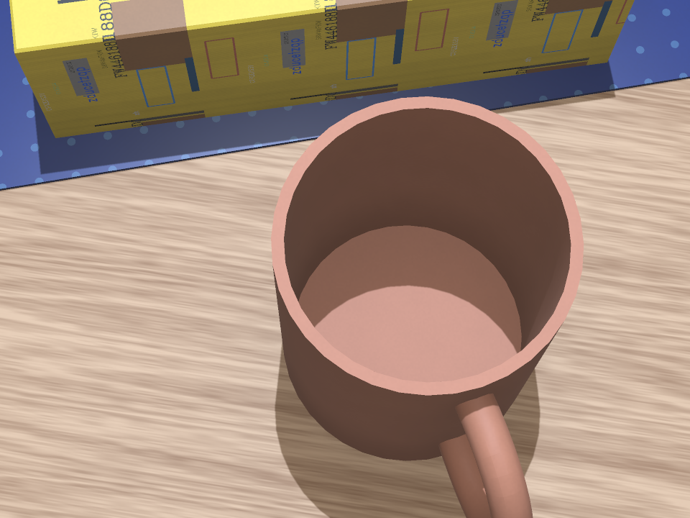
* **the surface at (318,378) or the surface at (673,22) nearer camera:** The surface at (318,378)
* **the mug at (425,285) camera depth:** 0.430 meters
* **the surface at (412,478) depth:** 0.418 meters
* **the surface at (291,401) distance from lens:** 0.424 meters
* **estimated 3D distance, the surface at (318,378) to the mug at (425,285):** 0.078 meters
